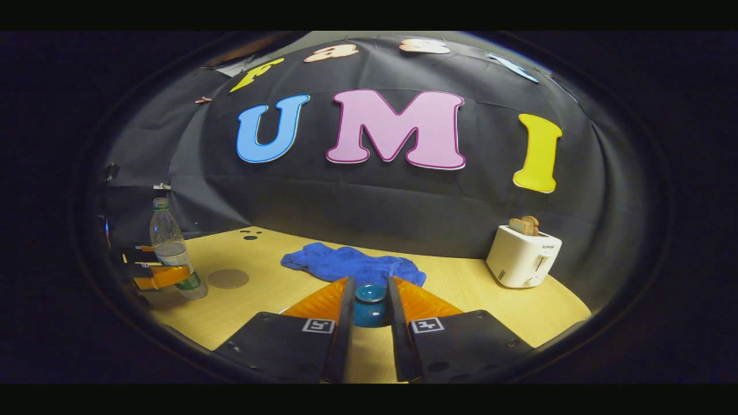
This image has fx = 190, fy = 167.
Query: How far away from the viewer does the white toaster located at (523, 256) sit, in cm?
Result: It's roughly 28.6 centimetres from the lens.
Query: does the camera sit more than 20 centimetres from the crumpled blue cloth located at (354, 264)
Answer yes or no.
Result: yes
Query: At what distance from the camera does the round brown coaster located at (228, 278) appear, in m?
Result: It's roughly 0.296 metres from the lens.
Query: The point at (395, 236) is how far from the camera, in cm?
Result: Around 56.8 centimetres.
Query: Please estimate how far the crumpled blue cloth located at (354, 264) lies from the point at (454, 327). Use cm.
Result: 40.5 centimetres
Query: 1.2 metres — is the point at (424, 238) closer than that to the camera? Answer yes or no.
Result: yes
